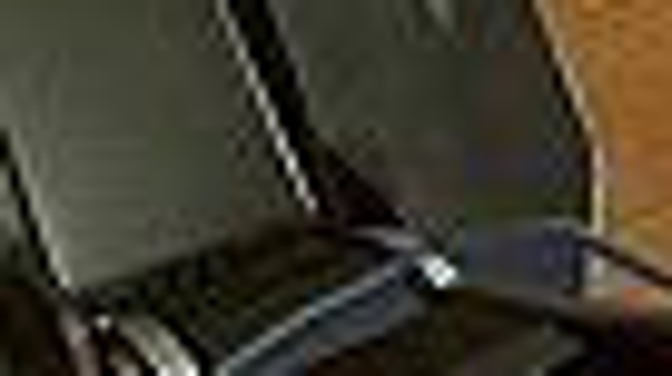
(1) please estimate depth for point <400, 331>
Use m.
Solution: ~0.409 meters.
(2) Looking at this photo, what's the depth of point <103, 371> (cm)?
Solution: ~40.2 centimeters.
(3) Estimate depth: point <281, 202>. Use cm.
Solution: ~56.1 centimeters.
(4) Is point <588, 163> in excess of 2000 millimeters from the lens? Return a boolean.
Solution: False
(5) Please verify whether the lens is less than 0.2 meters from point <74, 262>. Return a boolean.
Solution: False
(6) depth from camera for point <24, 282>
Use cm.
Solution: ~43.2 centimeters.
